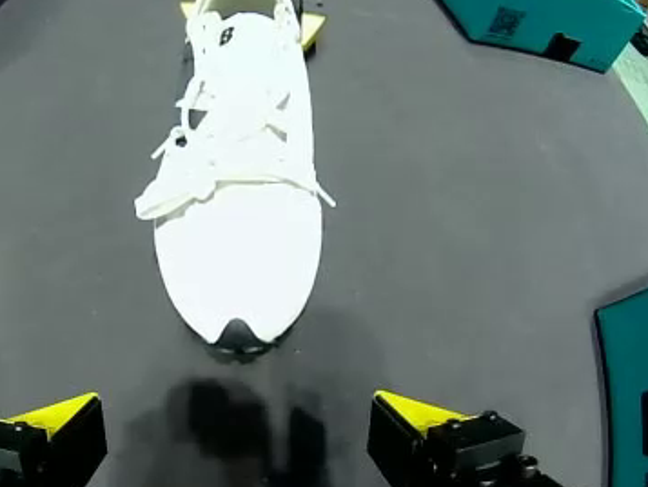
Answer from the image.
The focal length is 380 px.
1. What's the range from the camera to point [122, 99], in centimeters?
29.0 centimeters
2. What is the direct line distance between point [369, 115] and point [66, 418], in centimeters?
30.7 centimeters
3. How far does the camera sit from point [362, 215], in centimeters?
28.0 centimeters
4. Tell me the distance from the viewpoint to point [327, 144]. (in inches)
11.8 inches
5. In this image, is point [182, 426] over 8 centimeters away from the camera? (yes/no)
Yes
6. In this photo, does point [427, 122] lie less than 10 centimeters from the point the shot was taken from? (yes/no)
No
